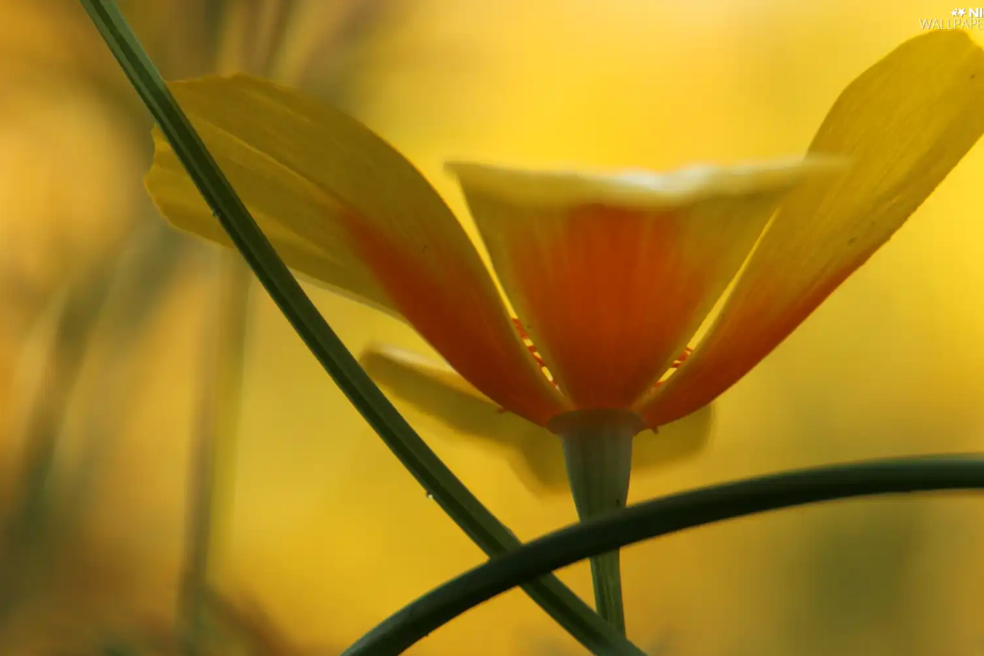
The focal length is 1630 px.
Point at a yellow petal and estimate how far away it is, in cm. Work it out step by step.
Position in the image: (351, 223)
Endpoints: (173, 83), (562, 404)
Size in pixels = √((562 − 173)² + (404 − 83)²) = 504 px
Physical size ≈ 2.5 cm
Distance from the camera = focal length × physical size / size in pixels = 1630 × 2.5 / 504 = 8.1 cm
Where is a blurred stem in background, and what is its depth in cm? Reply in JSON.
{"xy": [208, 517], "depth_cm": 15.7}
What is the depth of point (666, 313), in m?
0.081
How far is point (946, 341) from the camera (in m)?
0.167
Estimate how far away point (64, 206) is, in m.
0.179
